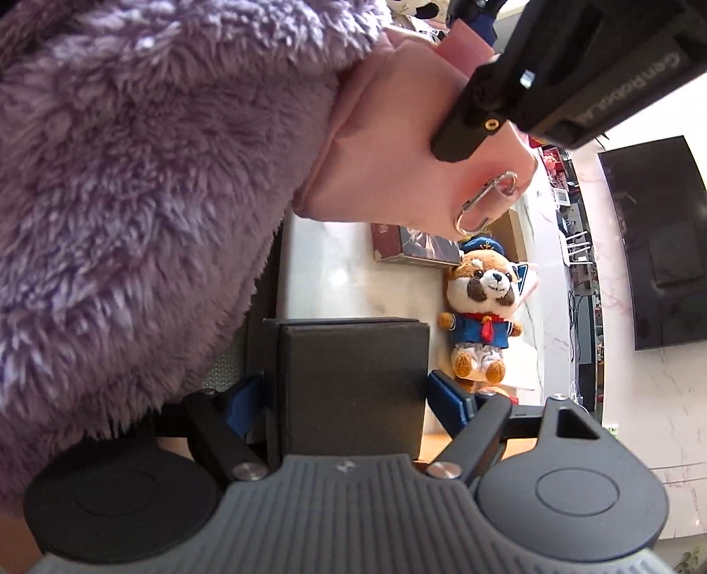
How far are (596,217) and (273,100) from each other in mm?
2168

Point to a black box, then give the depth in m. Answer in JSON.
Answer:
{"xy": [354, 389], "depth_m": 0.115}

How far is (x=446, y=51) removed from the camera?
91 millimetres

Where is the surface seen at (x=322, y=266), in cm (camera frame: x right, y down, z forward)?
(-1.6, -1.8, 19.5)

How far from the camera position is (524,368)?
1.192ft

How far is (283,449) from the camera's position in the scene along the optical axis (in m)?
0.105

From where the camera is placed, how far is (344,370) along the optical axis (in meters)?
0.113

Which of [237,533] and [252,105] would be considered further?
[252,105]

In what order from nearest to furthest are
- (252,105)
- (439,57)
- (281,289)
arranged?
(252,105) < (439,57) < (281,289)

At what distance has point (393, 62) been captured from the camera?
0.286ft

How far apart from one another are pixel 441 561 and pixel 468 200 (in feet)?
0.492

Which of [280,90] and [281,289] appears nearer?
[280,90]

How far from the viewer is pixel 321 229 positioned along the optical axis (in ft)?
0.649

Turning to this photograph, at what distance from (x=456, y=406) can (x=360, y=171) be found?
0.092 meters

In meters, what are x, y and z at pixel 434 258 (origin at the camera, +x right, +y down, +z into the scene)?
(0.062, -0.029, 0.239)

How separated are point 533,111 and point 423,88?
1.86 inches

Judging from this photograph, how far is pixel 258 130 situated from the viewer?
2.63 inches

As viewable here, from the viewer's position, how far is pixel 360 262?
0.217 meters
